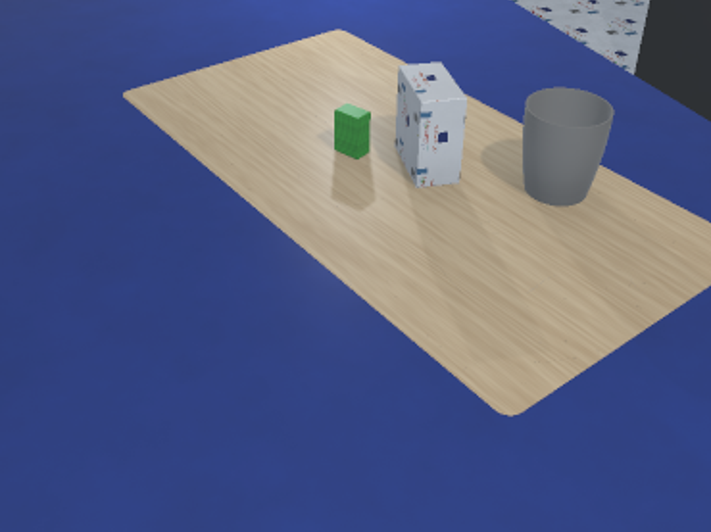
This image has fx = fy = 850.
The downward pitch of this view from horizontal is 38°.
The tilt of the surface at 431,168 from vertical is 0°.
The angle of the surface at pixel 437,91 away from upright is 89°.
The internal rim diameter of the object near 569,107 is 7.9 centimeters.
